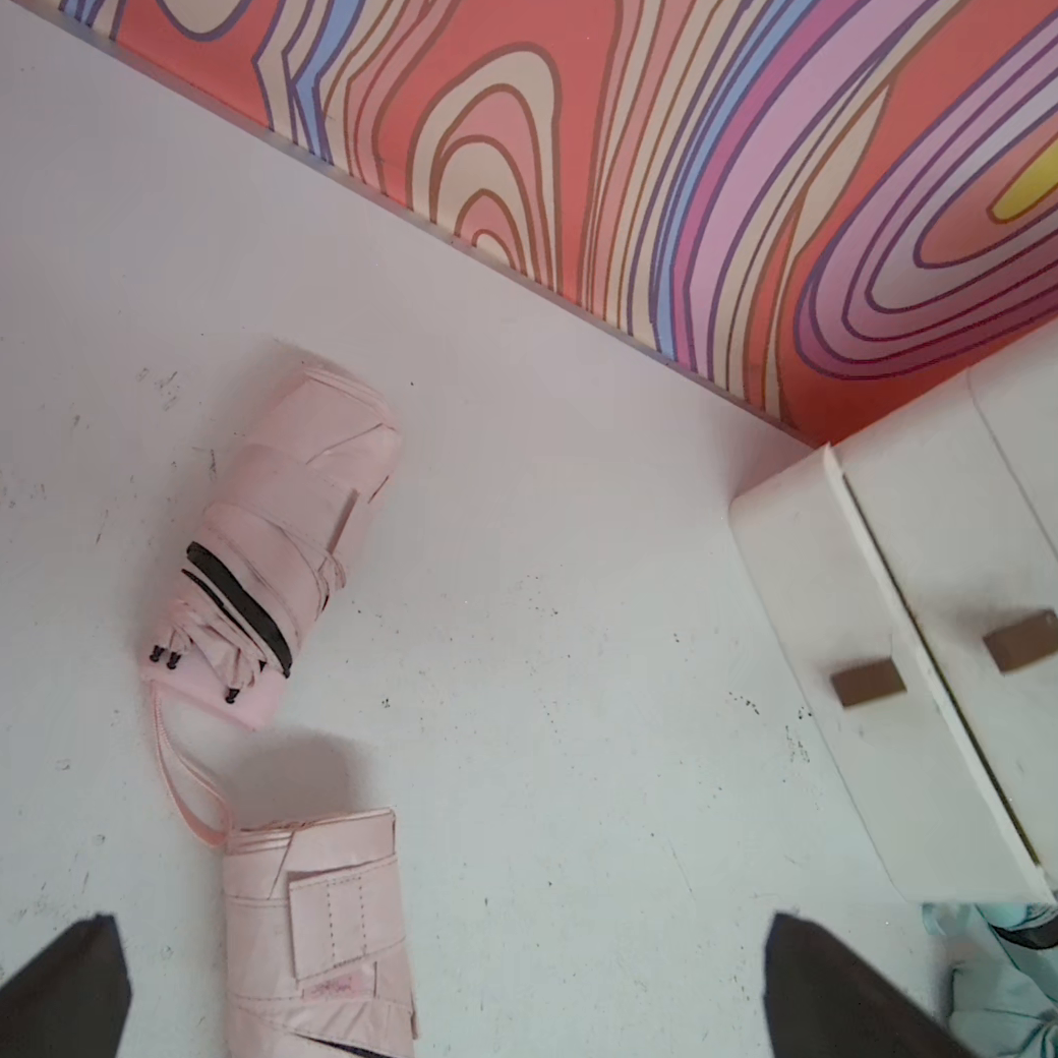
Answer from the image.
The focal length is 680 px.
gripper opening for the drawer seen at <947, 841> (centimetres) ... 7.7
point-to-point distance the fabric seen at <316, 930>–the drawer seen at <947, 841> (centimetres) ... 38.4
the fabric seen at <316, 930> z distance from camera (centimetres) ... 23.2
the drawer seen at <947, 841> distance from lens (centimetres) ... 40.4
